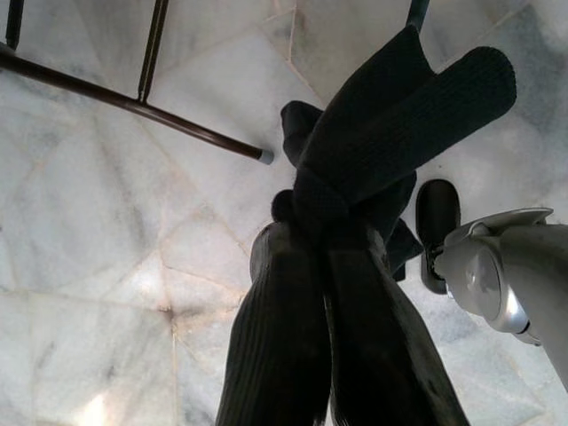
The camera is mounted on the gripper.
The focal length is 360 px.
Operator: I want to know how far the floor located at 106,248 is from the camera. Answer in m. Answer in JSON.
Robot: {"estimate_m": 0.767}
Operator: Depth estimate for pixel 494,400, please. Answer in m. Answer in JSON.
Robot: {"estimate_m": 0.617}
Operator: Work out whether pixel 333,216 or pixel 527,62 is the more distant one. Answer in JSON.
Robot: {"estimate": "pixel 527,62"}
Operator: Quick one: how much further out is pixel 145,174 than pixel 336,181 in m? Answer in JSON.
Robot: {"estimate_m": 0.638}
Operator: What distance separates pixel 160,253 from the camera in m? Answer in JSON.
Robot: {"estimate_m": 0.733}
